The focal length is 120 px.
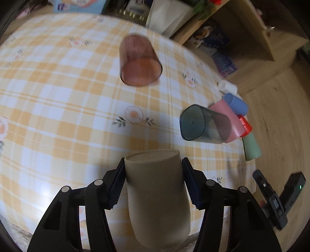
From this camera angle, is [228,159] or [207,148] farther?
[228,159]

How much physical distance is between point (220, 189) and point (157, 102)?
7.30 inches

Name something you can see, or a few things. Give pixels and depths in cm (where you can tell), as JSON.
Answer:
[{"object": "pink cup", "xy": [230, 118]}, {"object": "beige cup", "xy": [156, 196], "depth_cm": 8.1}, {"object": "brown translucent cup", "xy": [138, 62], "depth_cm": 15.3}, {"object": "grey-blue clear cup", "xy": [201, 124]}]

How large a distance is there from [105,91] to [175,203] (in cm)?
17.8

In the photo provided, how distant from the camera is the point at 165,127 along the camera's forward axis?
209mm

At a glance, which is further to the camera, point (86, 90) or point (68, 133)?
point (86, 90)

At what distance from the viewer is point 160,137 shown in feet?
0.65

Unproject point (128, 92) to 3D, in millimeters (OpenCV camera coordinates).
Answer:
(-44, -61, 194)

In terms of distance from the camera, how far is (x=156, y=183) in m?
0.08

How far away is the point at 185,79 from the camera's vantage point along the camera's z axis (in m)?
0.30

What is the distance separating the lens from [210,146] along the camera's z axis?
259mm

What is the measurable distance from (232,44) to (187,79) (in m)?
0.68

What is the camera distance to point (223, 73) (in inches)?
22.99

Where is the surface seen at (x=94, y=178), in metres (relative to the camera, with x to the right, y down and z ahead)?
(-0.075, 0.063, 0.128)

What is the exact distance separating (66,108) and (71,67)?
0.09 metres

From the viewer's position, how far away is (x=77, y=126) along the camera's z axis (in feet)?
0.45

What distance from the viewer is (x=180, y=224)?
0.257ft

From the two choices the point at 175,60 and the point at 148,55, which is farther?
the point at 175,60
